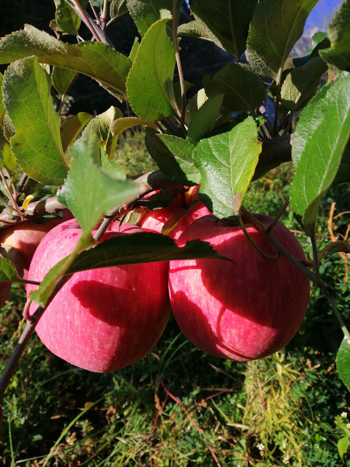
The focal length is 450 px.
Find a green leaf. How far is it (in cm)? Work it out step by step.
Location: (141, 252)
Edges: (75, 258), (226, 258)
Size in pixels = 226 − 75 = 151 px
True size ≈ 6.6 cm
Distance = focal length × true size / size in pixels = 450 × 6.6 / 151 = 19.7 cm
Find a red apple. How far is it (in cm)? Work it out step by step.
Location: (100, 305)
Edges: (39, 244), (148, 351)
Size in pixels = √((148 − 39)² + (351 − 244)²) = 153 px
True size ≈ 9.8 cm
Distance = focal length × true size / size in pixels = 450 × 9.8 / 153 = 28.8 cm
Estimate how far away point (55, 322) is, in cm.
29.3
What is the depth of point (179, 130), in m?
0.274
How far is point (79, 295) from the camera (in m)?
0.278
